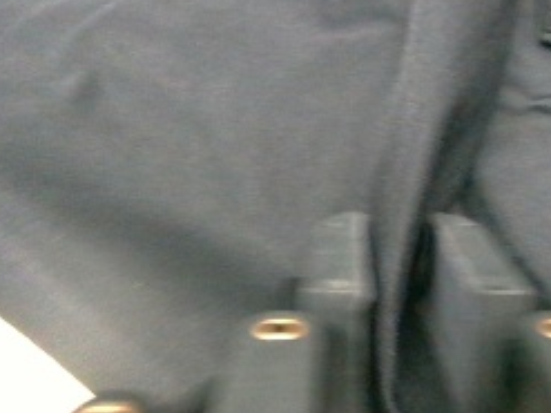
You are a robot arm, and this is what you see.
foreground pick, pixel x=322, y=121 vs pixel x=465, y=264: Pixel x=465, y=264
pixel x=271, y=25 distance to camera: 141 millimetres
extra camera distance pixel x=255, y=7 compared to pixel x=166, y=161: 31 millimetres
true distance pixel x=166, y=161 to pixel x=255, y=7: 60 millimetres
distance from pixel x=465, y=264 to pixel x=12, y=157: 105 millimetres
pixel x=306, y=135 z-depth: 112 millimetres
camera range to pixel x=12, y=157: 124 millimetres
